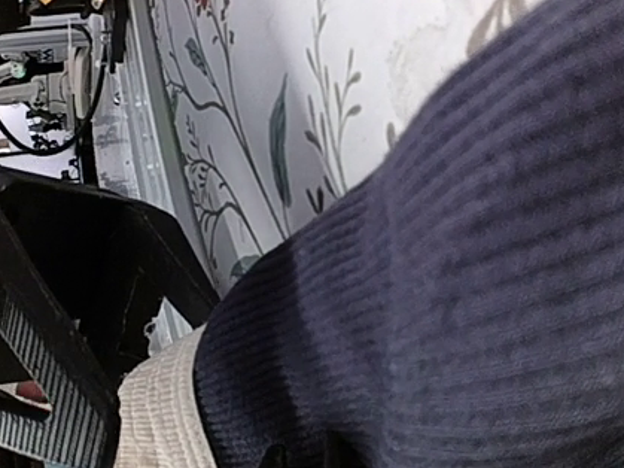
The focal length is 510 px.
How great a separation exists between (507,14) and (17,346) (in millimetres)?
100

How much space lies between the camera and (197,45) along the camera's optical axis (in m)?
0.16

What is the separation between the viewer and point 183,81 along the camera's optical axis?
0.18m

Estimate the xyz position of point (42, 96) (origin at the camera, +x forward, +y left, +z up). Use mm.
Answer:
(1189, 720, 360)

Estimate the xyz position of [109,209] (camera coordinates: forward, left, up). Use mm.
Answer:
(161, 68, 8)

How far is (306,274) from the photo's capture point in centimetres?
8.8

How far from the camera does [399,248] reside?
6.6 cm

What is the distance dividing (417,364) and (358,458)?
0.03 metres

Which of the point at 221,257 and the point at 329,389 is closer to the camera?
the point at 329,389

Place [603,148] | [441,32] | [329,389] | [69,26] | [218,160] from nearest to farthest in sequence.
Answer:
[603,148] < [441,32] < [329,389] < [218,160] < [69,26]

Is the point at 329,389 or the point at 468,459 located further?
the point at 329,389

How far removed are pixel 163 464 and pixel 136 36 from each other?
0.839ft

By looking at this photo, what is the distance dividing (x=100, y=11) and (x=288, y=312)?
359 mm

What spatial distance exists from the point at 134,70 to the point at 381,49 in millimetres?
256

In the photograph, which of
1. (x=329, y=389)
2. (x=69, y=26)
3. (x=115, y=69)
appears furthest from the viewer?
(x=69, y=26)

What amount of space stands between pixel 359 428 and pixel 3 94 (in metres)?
1.40

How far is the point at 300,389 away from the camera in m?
0.09

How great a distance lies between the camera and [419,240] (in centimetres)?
6.2

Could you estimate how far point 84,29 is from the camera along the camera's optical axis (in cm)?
63.9

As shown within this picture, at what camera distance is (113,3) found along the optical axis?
0.972 ft

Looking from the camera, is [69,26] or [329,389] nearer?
[329,389]

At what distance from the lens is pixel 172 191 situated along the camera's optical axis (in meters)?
0.24

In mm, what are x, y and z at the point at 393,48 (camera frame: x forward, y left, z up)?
(70, -12, 27)
